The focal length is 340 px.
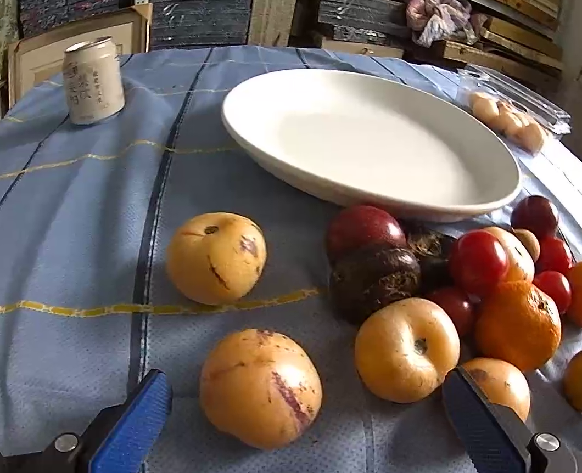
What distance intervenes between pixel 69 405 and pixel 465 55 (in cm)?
153.0

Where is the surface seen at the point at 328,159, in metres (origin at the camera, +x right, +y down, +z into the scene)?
(0.028, -0.059, 0.254)

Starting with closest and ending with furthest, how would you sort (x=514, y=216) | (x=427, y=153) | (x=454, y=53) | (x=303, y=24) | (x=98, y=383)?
(x=98, y=383) → (x=514, y=216) → (x=427, y=153) → (x=454, y=53) → (x=303, y=24)

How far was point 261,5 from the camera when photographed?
43.33 inches

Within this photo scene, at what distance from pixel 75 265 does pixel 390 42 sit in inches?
56.24

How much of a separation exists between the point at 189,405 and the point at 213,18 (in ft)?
4.502

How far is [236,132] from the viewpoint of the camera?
21.1 centimetres

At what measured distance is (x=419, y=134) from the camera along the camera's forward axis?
0.318 m

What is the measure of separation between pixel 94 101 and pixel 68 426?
0.307m

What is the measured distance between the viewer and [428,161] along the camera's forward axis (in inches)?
10.89

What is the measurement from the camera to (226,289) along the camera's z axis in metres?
0.138

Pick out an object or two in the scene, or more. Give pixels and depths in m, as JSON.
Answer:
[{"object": "can", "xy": [93, 81], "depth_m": 0.274}, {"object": "blue cloth", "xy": [32, 231], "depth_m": 0.186}, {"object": "yellow streaked fruit", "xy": [261, 387], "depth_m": 0.098}]

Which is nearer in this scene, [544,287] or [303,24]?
[544,287]

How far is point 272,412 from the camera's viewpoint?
96mm

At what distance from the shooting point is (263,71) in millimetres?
456

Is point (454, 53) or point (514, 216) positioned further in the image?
point (454, 53)

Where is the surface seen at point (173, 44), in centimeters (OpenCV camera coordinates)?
(-47.0, -77.9, 113.8)

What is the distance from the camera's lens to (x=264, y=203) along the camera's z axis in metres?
0.218
